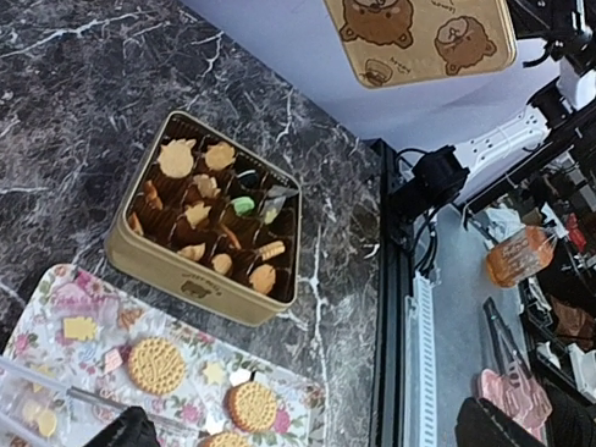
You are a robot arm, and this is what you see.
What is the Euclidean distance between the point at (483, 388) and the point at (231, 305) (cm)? About 46.6 cm
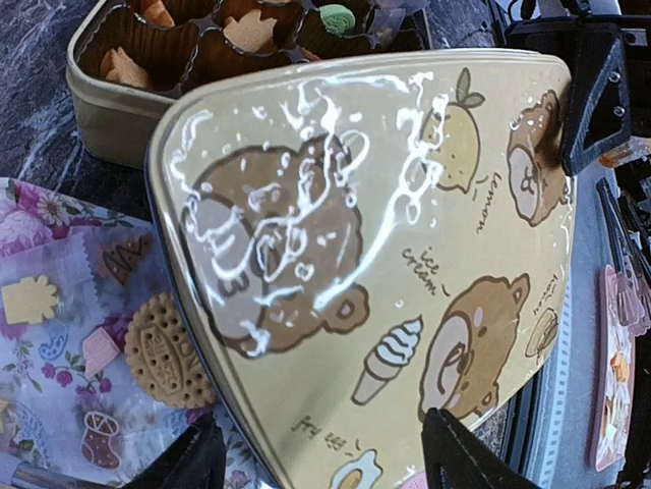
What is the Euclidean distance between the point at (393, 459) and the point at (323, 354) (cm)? About 7.9 cm
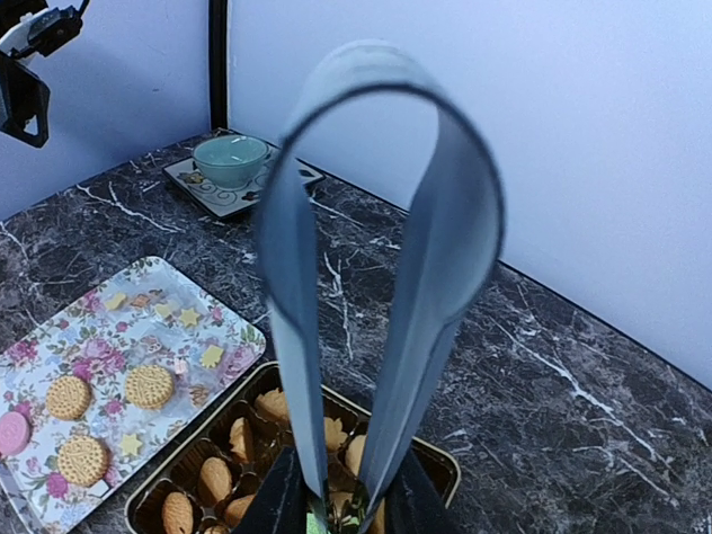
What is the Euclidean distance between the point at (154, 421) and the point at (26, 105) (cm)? About 34.0 cm
